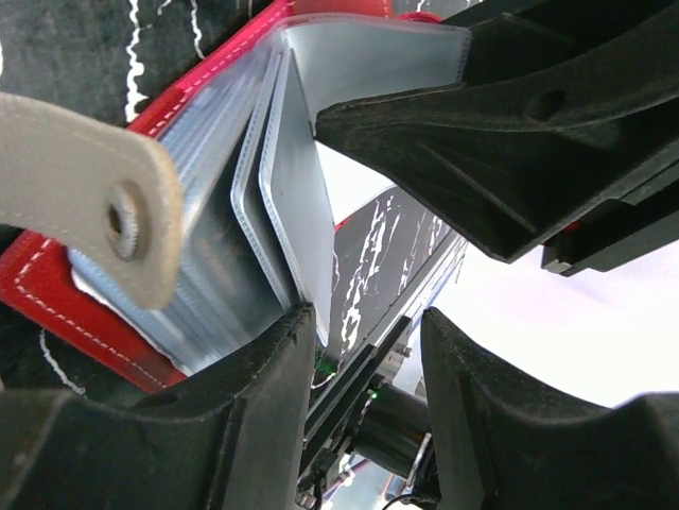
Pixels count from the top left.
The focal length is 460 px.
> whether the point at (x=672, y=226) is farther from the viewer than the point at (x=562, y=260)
No.
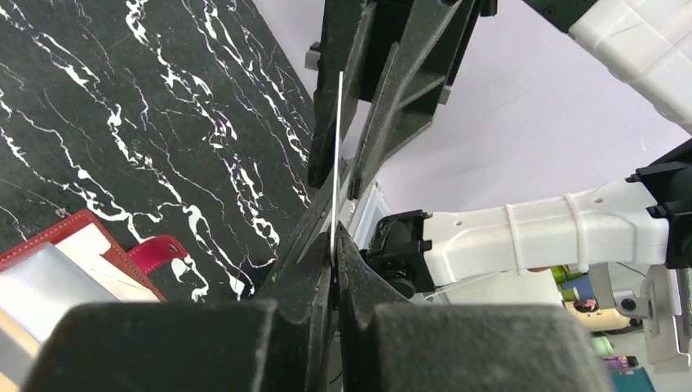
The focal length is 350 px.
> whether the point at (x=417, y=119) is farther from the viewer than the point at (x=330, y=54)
Yes.
